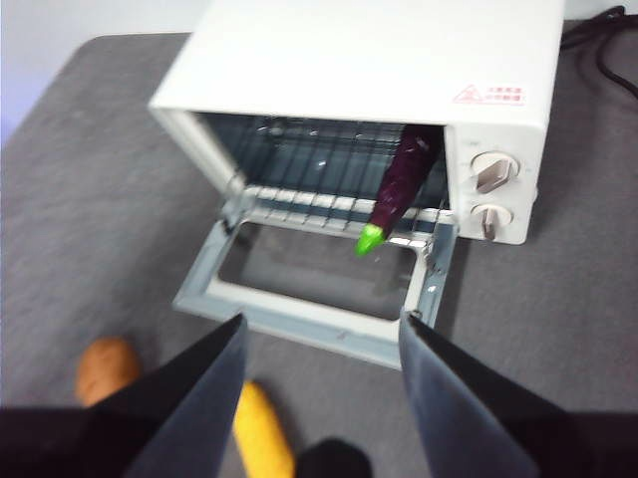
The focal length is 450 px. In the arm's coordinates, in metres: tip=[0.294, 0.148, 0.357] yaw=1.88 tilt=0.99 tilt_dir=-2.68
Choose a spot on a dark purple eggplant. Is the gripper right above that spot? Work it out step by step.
Dark purple eggplant: at (404, 176)
Where the gripper would land: (409, 476)
Error right in the image ≈ 0.028 m
Error up in the image ≈ 0.235 m
Image right, in the arm's axes = (cos(yaw), sin(yaw)) = (cos(1.88), sin(1.88)) = (-0.304, 0.953)
Image up, in the arm's axes = (-sin(yaw), cos(yaw)) = (-0.953, -0.304)
Move = error right × image right + error up × image up = 0.028 × (-0.304, 0.953) + 0.235 × (-0.953, -0.304) = (-0.232, -0.045) m
Goal = tip + move = (0.294, 0.148) + (-0.232, -0.045) = (0.062, 0.103) m
Distance to move = √((-0.232)² + (-0.045)²) = 0.236 m
Lined up (within 0.02 m)? 0.236 ≥ 0.02, so no
